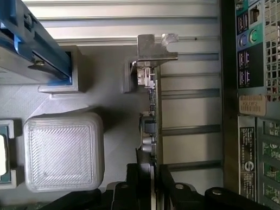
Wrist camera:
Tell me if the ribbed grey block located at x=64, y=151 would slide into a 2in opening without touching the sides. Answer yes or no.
Yes.
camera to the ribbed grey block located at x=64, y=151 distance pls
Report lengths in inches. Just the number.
3.0
